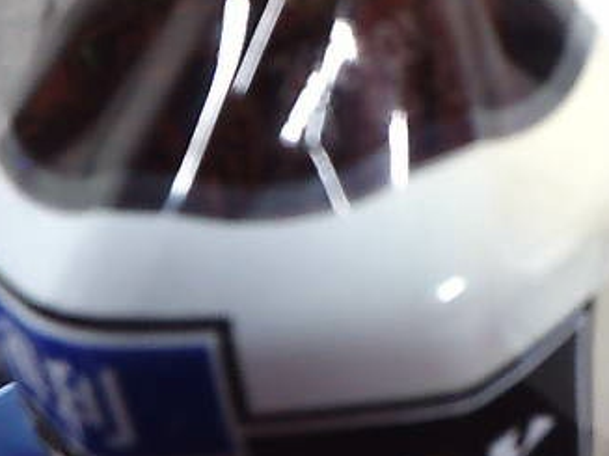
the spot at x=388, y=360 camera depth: 5.1cm
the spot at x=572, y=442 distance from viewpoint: 7.8cm
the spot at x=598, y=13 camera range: 61.1cm
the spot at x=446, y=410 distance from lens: 5.3cm
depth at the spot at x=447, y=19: 5.9cm
